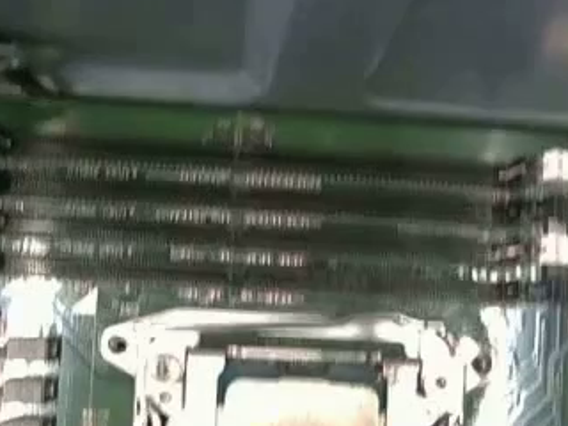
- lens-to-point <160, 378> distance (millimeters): 173
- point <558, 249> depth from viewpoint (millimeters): 174
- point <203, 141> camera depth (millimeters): 187
